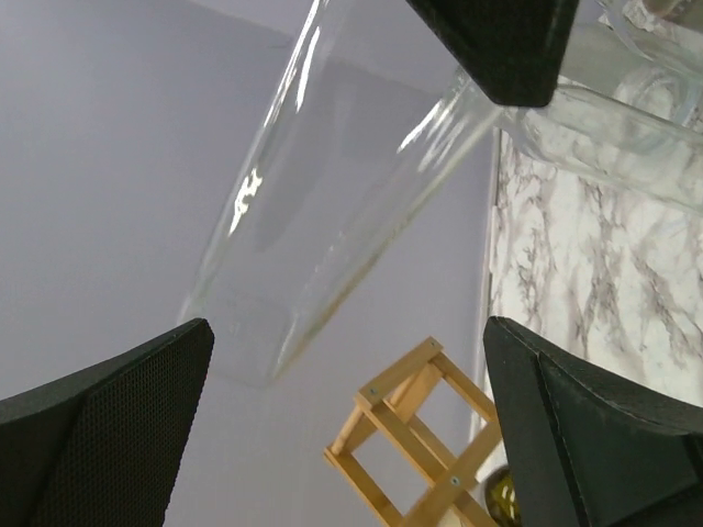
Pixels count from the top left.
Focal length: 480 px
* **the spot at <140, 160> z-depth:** 27 inches
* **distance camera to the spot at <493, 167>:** 33 inches
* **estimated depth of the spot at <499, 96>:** 4 inches
